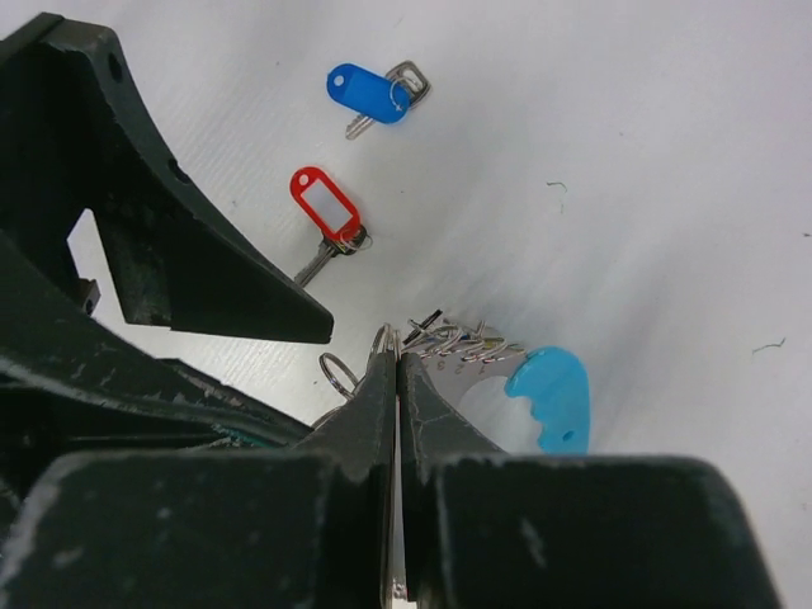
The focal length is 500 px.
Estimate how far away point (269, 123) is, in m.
0.276
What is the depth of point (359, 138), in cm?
27.1
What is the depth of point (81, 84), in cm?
12.2
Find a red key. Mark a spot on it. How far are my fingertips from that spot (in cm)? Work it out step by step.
Where the fingertips would meet: at (399, 362), depth ≈ 14.9 cm
Red key: at (314, 190), depth ≈ 27.3 cm
Ahead = object depth - fingertip depth = 27.3 - 14.9 = 12.4 cm
Right of the fingertips ≈ -4.9 cm
Down from the fingertips ≈ -8.1 cm
Distance = √(ahead² + right² + down²) = √(12.4² + (-4.9)² + (-8.1)²) = 15.6 cm
